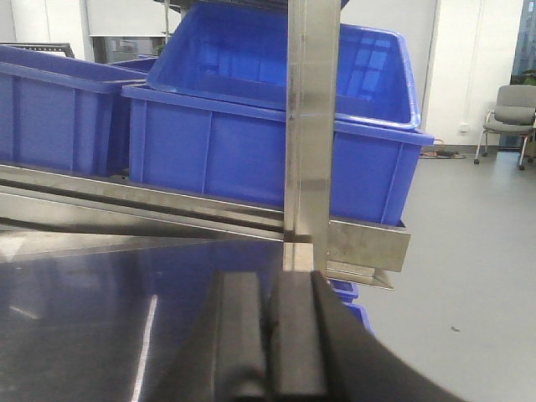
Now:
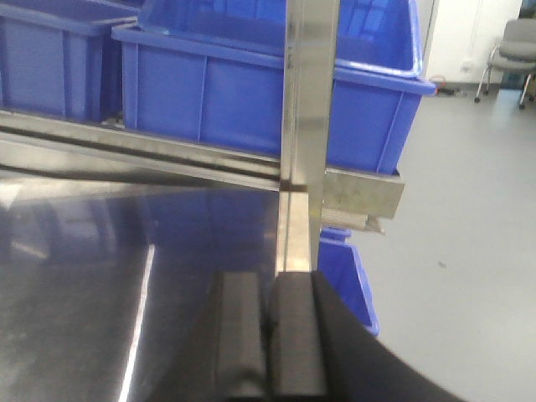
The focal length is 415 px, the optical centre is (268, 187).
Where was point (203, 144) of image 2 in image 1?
[208, 196]
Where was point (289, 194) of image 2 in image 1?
[293, 244]
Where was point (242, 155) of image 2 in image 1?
[246, 206]
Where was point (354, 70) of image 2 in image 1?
[354, 123]
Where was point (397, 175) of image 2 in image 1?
[402, 226]
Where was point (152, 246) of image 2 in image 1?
[152, 297]
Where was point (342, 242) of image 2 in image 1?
[350, 302]
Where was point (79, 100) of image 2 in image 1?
[87, 155]
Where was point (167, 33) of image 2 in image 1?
[175, 91]
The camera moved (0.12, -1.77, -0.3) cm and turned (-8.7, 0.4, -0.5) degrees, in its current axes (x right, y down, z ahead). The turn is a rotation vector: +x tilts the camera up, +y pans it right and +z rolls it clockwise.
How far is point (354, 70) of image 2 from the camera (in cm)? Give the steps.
Match in image 1: (354, 123)
Lens distortion: small
Corrected for the turn = (354, 123) rotated by (8.7, -0.4, 0.5) degrees = (355, 57)
Parallax in y = 57 - 70 = -13 px
Pixels from centre = 57 - 187 = -130 px
Depth = (focal length · move down - pixels from centre · move ahead) / parallax = (415 · (-1.77) - (-130) · (-0.3)) / (-13) = (-734.55 - 39) / (-13) = -773.55 / (-13) = 59.5 cm
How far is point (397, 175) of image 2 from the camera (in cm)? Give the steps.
Match in image 1: (402, 226)
Lens distortion: small
Corrected for the turn = (402, 226) rotated by (8.7, -0.4, 0.5) degrees = (398, 164)
Parallax in y = 164 - 175 = -11 px
Pixels from centre = 164 - 187 = -23 px
Depth = (focal length · move down - pixels from centre · move ahead) / parallax = (415 · (-1.77) - (-23) · (-0.3)) / (-11) = (-734.55 - 6.9) / (-11) = -741.45 / (-11) = 67.4 cm
